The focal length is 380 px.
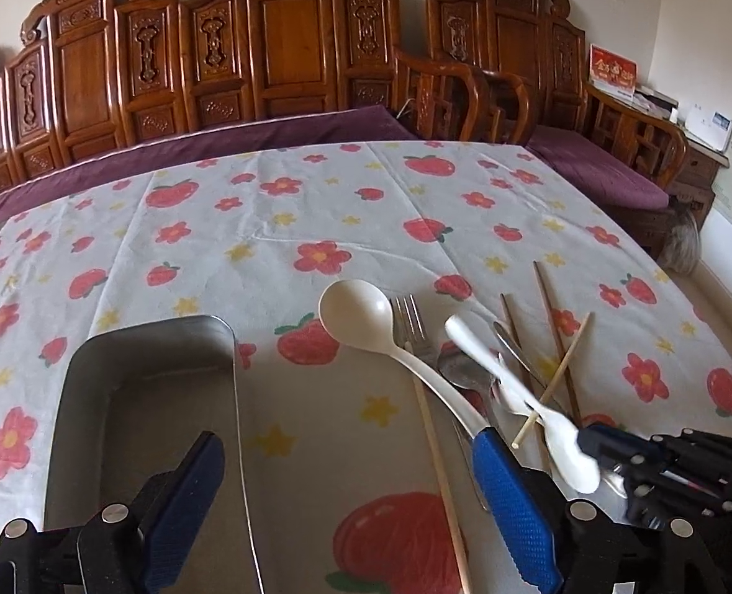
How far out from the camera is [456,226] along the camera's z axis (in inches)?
16.84

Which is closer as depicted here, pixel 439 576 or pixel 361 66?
pixel 439 576

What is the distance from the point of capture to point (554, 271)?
379mm

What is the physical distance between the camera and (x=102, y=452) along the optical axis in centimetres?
20.3

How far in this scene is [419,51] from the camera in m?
1.110

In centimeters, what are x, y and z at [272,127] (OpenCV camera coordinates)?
(-26.1, -49.5, 100.3)

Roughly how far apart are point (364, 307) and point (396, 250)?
0.354 feet

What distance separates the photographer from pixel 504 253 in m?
0.394

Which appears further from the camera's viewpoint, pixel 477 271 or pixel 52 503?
pixel 477 271

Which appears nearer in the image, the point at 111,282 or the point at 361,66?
the point at 111,282

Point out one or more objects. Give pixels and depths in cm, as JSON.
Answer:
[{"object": "metal spoon", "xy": [459, 371], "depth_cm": 27.6}, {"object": "flowered tablecloth", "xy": [289, 210], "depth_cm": 43.6}, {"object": "white spoon", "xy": [512, 390], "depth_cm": 24.6}, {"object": "cream ladle", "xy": [357, 306], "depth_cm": 29.9}, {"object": "empty metal tray", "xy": [152, 408], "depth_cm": 23.4}, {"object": "metal fork", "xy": [410, 319], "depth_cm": 31.4}]

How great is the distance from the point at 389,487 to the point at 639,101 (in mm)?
1874

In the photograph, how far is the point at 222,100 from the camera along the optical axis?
1038mm

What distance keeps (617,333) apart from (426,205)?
0.875 feet

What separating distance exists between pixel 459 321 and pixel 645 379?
194mm

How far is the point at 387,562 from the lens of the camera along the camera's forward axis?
17.4 cm

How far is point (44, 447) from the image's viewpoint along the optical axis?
0.648 ft

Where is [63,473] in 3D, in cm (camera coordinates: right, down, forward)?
(-18.0, 10.0, 15.5)
